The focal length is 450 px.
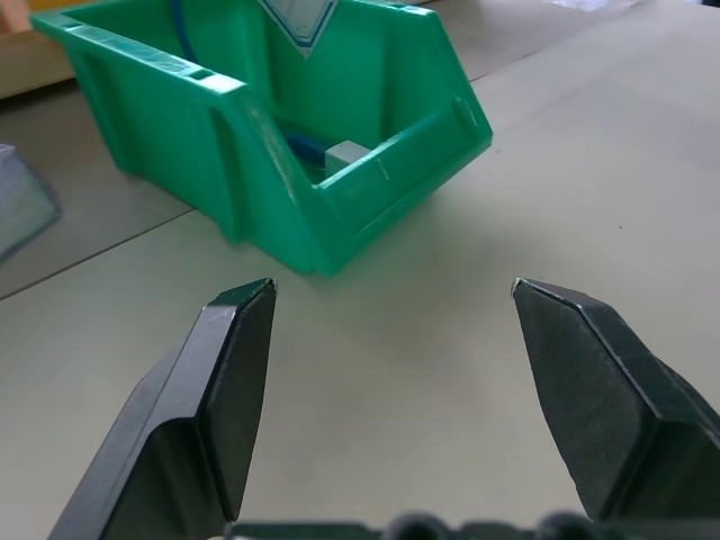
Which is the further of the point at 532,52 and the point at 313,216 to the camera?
the point at 532,52

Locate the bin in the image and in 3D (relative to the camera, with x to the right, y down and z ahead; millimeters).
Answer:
(225, 111), at (-45, -54, 148)

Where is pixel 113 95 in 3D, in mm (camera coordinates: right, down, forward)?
(-116, -83, 206)

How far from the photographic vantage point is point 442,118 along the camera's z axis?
20.6cm

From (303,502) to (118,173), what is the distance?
0.212 m

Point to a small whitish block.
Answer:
(345, 156)

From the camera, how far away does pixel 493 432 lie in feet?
0.467

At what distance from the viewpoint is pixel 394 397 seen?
0.152 metres

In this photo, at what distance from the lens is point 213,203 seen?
0.196 m

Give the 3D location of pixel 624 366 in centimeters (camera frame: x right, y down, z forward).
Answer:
(4.0, 1.4, 6.6)

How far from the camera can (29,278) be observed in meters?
0.190

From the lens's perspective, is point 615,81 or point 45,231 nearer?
point 45,231

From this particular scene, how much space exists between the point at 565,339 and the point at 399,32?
0.181 meters

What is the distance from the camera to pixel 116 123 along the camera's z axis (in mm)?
218

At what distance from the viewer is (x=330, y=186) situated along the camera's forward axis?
0.166m

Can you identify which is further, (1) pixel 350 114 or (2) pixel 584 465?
(1) pixel 350 114

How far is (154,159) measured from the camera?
0.722 feet

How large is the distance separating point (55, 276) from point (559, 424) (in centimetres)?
20.5
